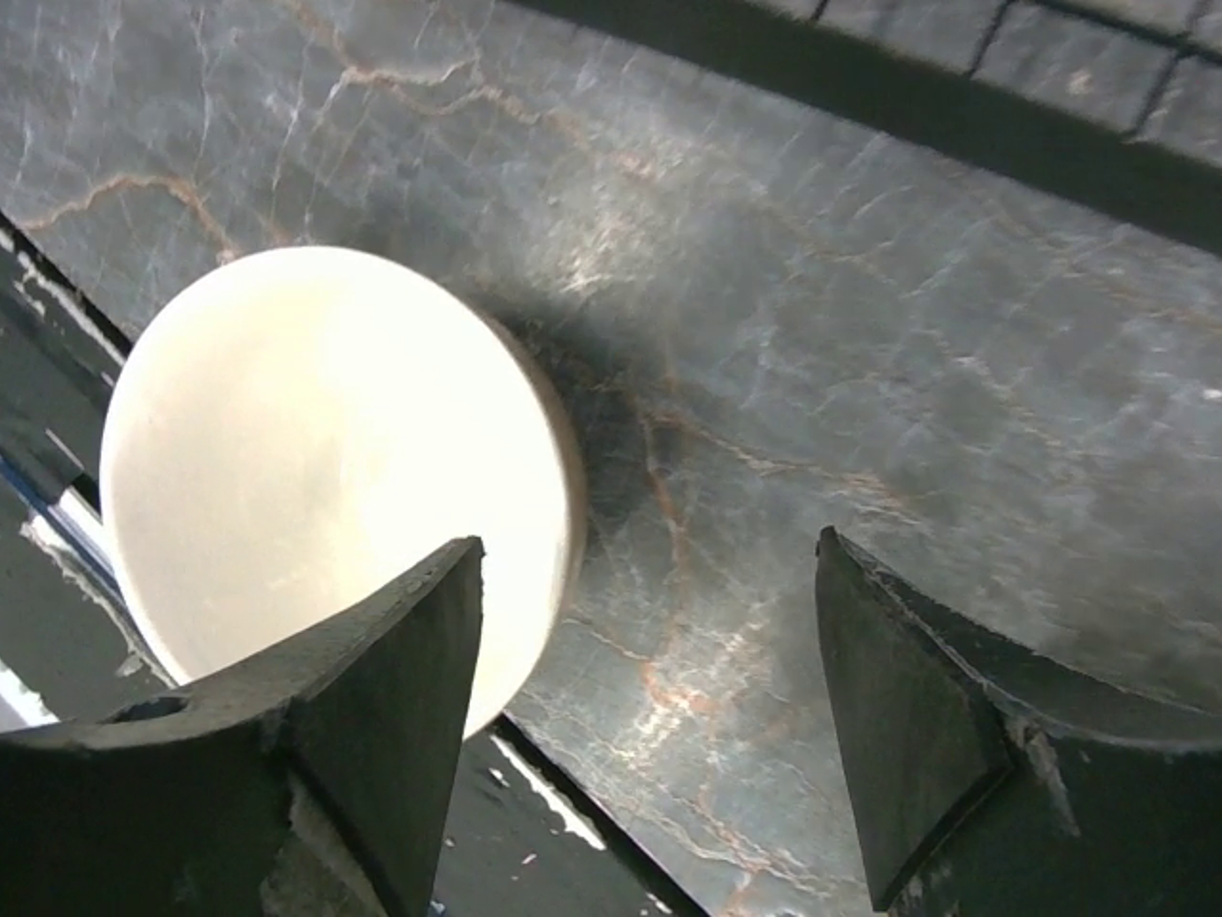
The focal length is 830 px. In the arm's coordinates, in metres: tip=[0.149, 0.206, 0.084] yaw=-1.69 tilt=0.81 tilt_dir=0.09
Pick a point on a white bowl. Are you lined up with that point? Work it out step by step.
White bowl: pixel (337, 430)
Where the gripper would land if lowered vertically: (711, 497)
Error right in the picture ≈ -0.097 m
Error up in the picture ≈ 0.019 m
Picture right, in the arm's axes = (cos(yaw), sin(yaw)) = (cos(-1.69), sin(-1.69)) = (-0.119, -0.993)
Picture up, in the arm's axes = (-sin(yaw), cos(yaw)) = (0.993, -0.119)
Move = error right × picture right + error up × picture up = -0.097 × (-0.119, -0.993) + 0.019 × (0.993, -0.119) = (0.030, 0.094) m
New position = tip + move = (0.149, 0.206) + (0.030, 0.094) = (0.179, 0.300) m
Distance to move = √(0.030² + 0.094²) = 0.099 m
Lined up (within 0.02 m)? 0.099 ≥ 0.02, so no
